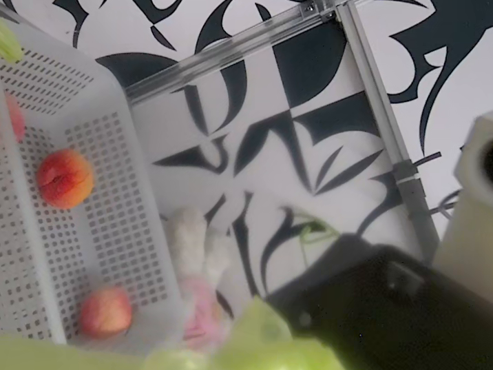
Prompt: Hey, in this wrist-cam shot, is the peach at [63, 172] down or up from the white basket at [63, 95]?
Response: Down.

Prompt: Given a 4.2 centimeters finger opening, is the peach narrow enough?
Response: Nope.

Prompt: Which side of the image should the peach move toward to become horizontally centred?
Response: Right.

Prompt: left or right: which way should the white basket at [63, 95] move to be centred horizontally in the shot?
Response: Right.

